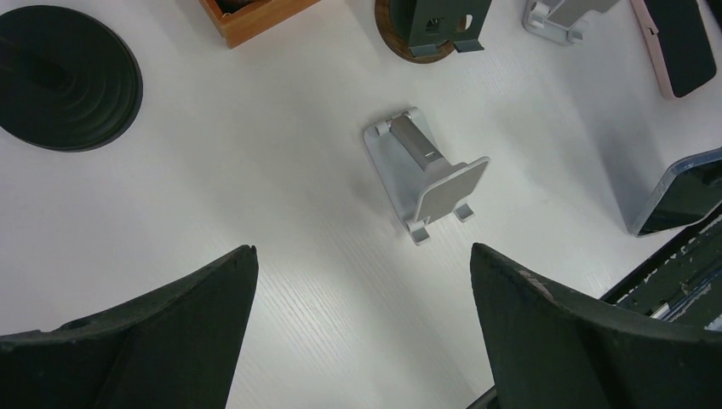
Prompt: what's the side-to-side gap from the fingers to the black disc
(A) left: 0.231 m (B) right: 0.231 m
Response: (A)

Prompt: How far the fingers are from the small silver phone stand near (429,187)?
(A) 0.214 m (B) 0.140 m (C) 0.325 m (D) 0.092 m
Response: (B)

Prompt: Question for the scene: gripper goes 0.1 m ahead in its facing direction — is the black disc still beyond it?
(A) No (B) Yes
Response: (B)

